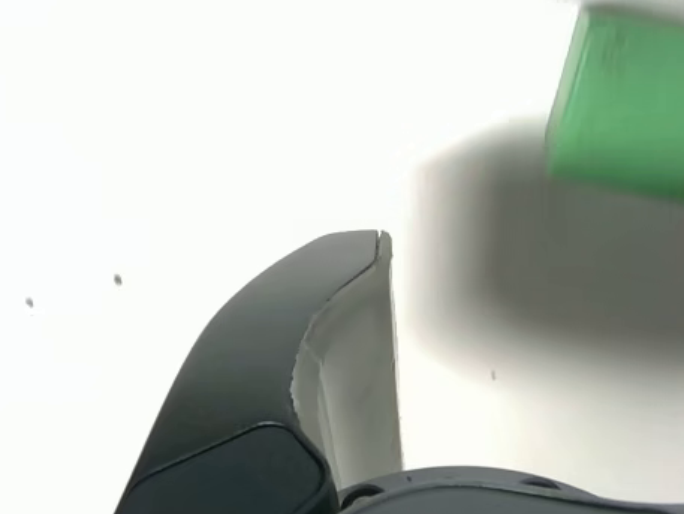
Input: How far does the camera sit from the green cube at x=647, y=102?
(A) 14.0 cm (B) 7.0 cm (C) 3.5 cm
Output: A
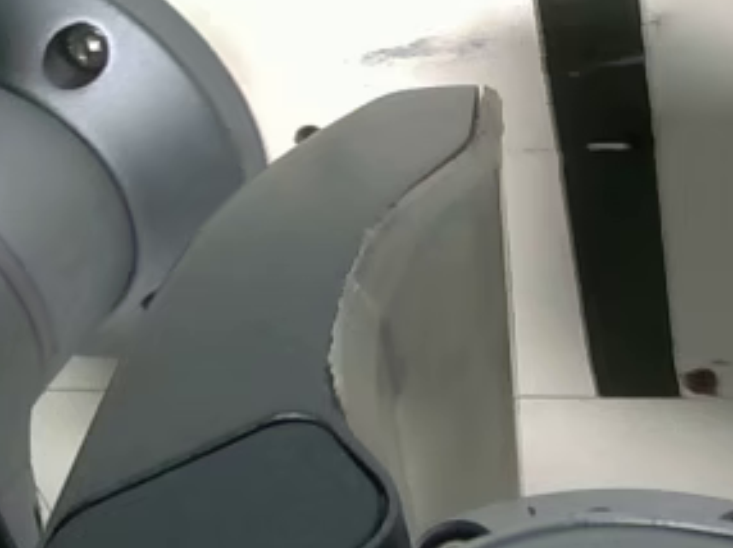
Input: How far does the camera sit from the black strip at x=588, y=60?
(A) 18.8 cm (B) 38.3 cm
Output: A
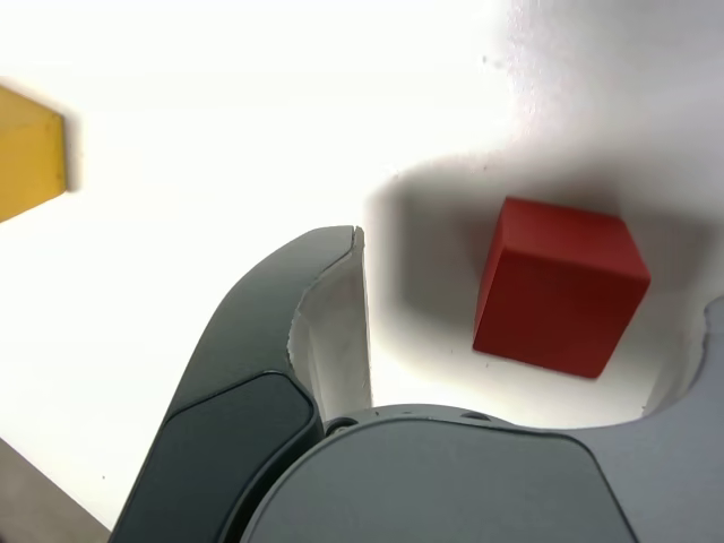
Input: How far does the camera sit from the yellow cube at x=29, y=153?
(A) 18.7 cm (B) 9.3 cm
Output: A
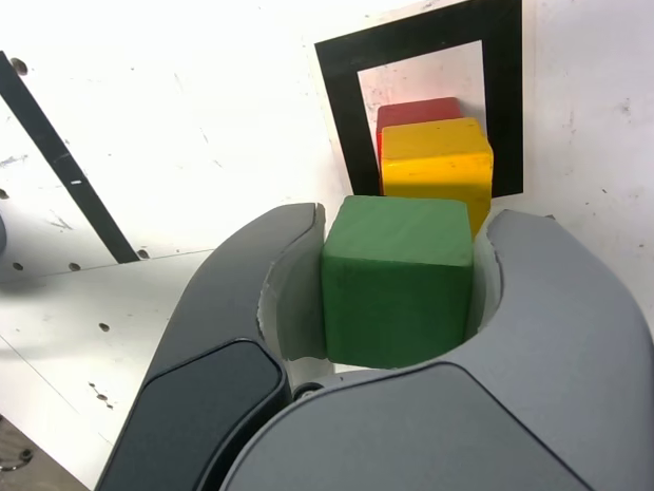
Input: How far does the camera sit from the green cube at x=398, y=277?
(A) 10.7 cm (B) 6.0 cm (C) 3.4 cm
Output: A
